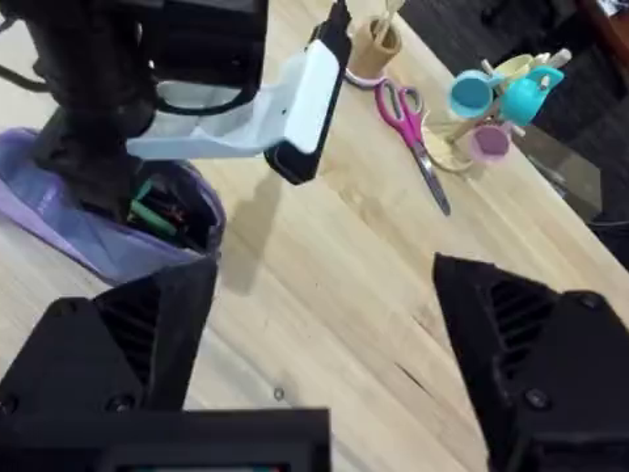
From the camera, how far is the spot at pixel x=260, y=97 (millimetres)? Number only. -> 301
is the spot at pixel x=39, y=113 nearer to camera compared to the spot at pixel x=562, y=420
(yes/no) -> No
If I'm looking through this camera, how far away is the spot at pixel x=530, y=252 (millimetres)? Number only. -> 707
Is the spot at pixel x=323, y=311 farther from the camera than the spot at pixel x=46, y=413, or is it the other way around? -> spot at pixel x=323, y=311
